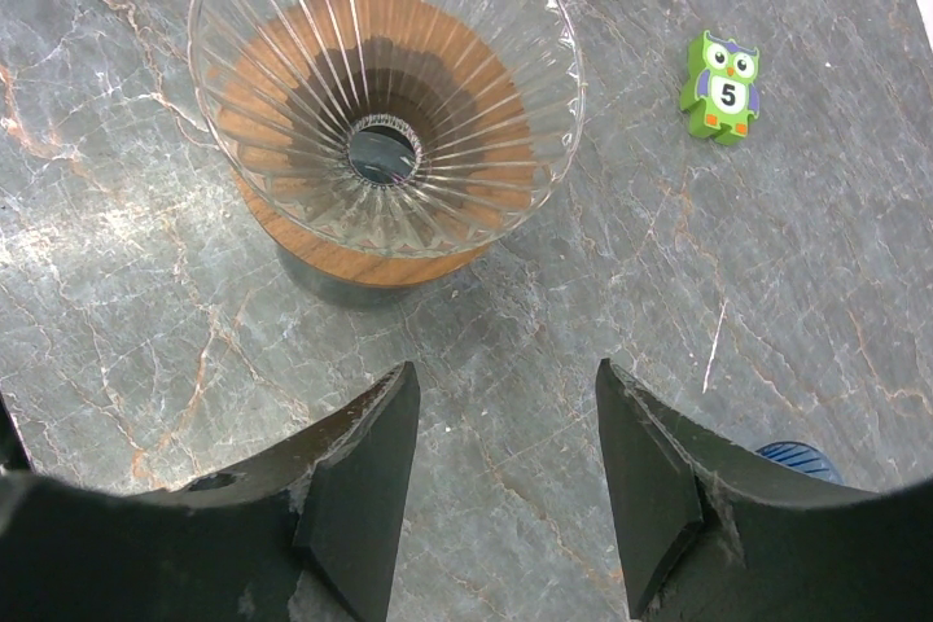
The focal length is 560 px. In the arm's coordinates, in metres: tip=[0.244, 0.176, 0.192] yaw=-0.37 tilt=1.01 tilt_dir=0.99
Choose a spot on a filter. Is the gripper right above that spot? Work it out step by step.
Filter: pixel (391, 106)
Where the gripper would land: (405, 368)
Gap right in the picture: about -0.027 m
Gap up in the picture: about 0.092 m
Picture right, in the arm's axes = (cos(yaw), sin(yaw)) = (cos(-0.37), sin(-0.37)) = (0.932, -0.362)
Picture up, in the arm's axes = (-sin(yaw), cos(yaw)) = (0.362, 0.932)
Move = gap right * picture right + gap up * picture up = -0.027 * (0.932, -0.362) + 0.092 * (0.362, 0.932) = (0.008, 0.096) m
Goal = tip + move = (0.244, 0.176) + (0.008, 0.096) = (0.252, 0.272) m
Length of the move = sqrt(0.008^2 + 0.096^2) = 0.096 m
Lined up (within 0.02 m)? 0.096 >= 0.02, so no
